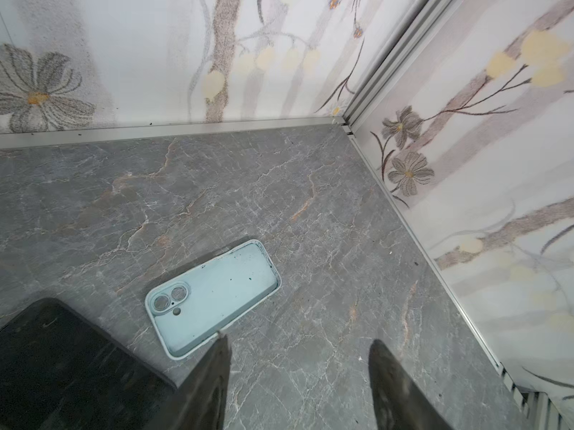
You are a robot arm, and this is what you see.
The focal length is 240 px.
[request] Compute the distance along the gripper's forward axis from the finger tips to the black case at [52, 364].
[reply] 6.7 cm.
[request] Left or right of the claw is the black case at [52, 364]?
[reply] Left.
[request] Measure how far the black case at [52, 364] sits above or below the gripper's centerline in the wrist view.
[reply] 10.8 cm down.
